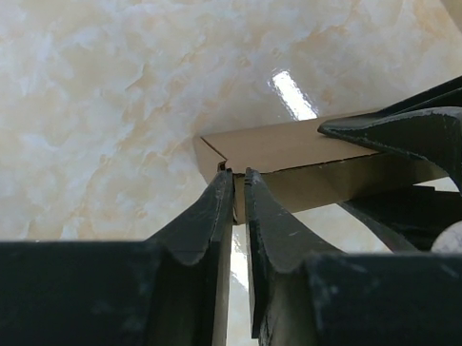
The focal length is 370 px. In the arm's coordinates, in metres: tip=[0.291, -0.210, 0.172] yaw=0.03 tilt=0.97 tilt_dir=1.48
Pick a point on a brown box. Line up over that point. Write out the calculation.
Brown box: at (310, 169)
Where the gripper would land: (233, 178)
Gap right in the image: about 0.034 m
Gap up in the image: about 0.003 m
Image right, in the arm's axes = (cos(yaw), sin(yaw)) = (cos(0.03), sin(0.03)) = (1.000, 0.030)
Image up, in the arm's axes = (-sin(yaw), cos(yaw)) = (-0.030, 1.000)
Move = gap right * image right + gap up * image up = 0.034 * (1.000, 0.030) + 0.003 * (-0.030, 1.000) = (0.034, 0.004) m
Goal = tip + move = (0.291, -0.210) + (0.034, 0.004) = (0.325, -0.206) m
Distance to move = sqrt(0.034^2 + 0.004^2) = 0.034 m
Already lined up (within 0.02 m)? 0.034 >= 0.02, so no
